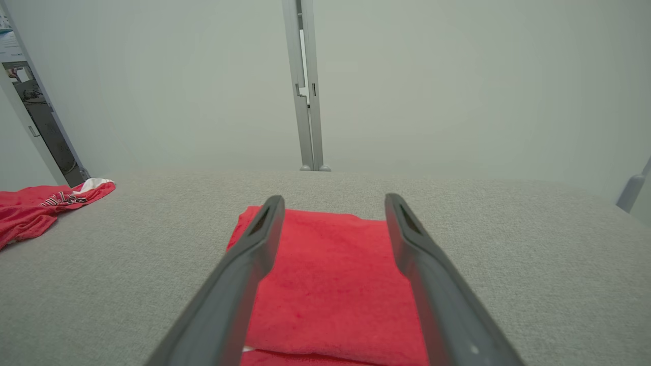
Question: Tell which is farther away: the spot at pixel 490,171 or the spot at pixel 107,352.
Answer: The spot at pixel 490,171.

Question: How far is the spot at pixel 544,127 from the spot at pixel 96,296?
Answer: 97.9 cm.

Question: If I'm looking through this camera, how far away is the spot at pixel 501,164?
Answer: 73.9 cm.

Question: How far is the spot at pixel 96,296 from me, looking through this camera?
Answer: 26.2 cm.

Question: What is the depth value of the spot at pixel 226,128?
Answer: 86.3 cm.

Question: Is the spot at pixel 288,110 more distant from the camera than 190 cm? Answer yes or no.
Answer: No.

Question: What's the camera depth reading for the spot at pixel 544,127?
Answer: 66.9 cm.

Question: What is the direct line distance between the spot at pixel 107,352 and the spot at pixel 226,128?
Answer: 74.7 cm.

